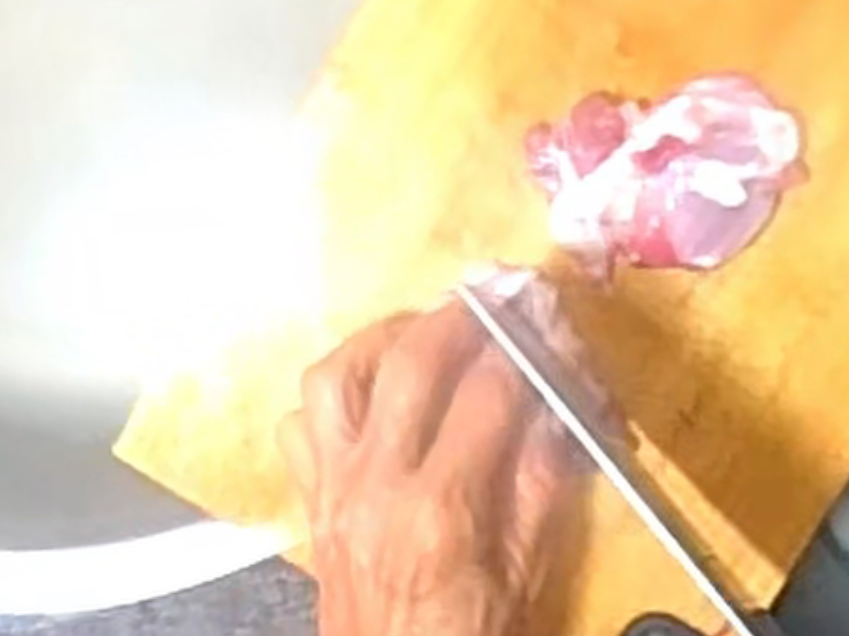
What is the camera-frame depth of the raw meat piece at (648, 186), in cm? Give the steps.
Edges: (531, 170), (803, 170)
Real size across the line of sight: about 9.1 cm
Size in the image = 803 - 531 = 272 px
Focal length: about 1430 px
Depth = focal length * real size / size in the image = 1430 * 9.1 / 272 = 47.8 cm
